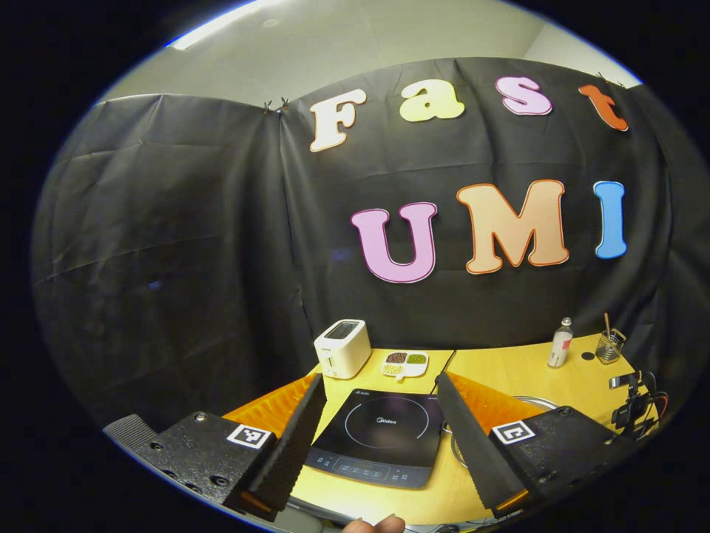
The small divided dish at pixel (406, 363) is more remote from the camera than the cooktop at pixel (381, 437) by 34.0 cm.
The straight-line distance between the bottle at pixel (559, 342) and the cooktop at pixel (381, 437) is 56.2 cm.
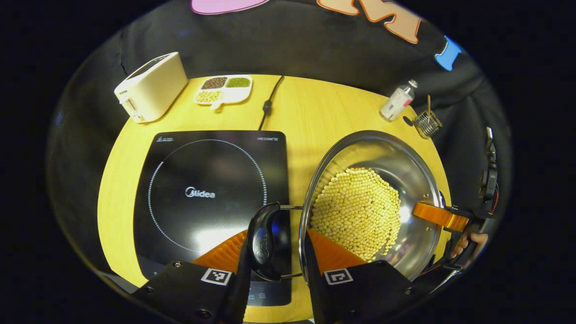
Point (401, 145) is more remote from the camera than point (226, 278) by 13.6 cm.
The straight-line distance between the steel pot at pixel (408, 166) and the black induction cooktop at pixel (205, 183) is 32.5 cm.
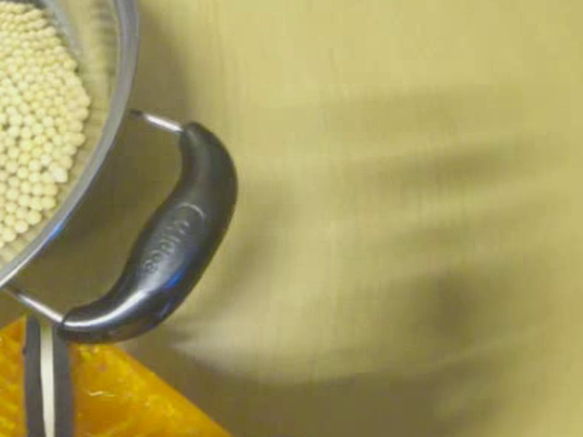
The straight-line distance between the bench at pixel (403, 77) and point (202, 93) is 11.0 cm.
